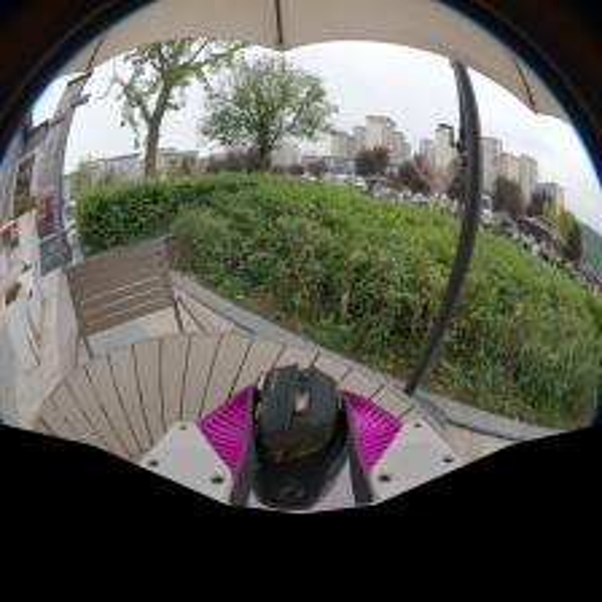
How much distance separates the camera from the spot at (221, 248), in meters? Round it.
2.18
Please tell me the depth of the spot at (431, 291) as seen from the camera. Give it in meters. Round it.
1.25
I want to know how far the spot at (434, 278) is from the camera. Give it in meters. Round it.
1.23
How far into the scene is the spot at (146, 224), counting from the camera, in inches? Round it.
103
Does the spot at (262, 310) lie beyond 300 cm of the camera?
no
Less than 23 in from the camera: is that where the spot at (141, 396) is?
yes
